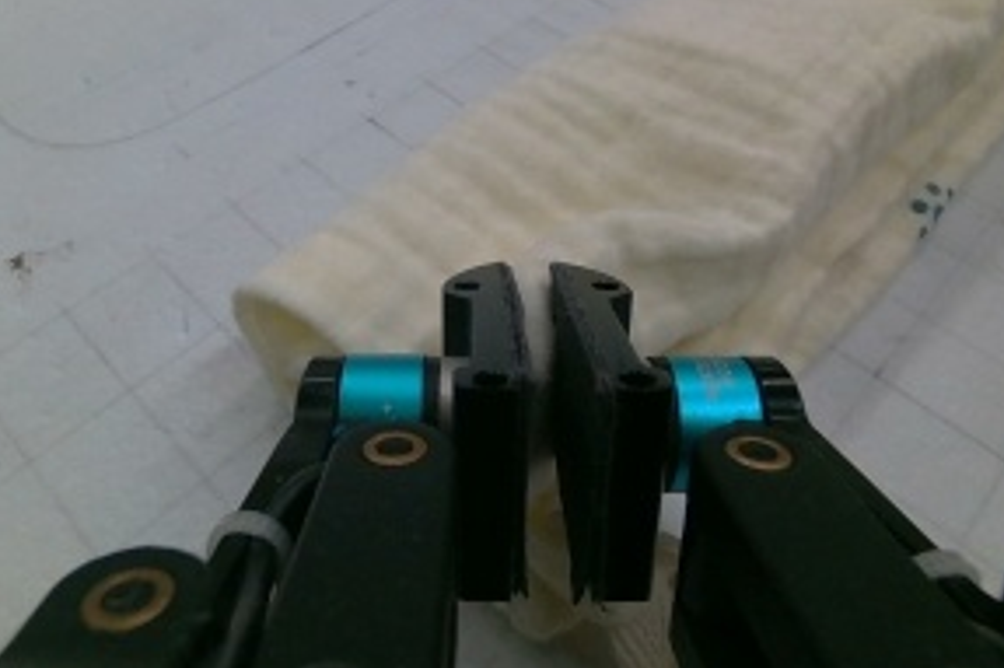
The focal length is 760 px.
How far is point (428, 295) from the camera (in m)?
0.102
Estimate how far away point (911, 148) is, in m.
0.165
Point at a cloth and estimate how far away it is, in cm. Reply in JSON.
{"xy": [729, 155], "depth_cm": 11.6}
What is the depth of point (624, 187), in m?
0.116
